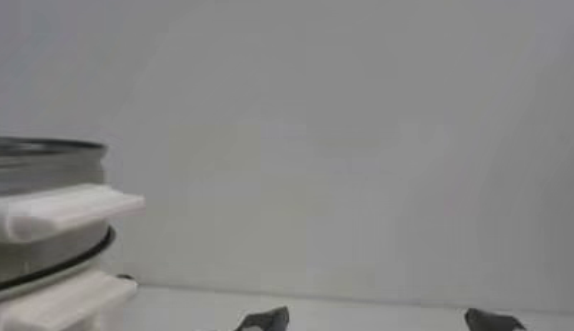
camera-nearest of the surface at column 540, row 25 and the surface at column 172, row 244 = surface at column 540, row 25
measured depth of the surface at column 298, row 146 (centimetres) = 63
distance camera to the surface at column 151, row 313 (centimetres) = 61
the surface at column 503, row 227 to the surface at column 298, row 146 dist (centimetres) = 29
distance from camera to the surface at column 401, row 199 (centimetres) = 60
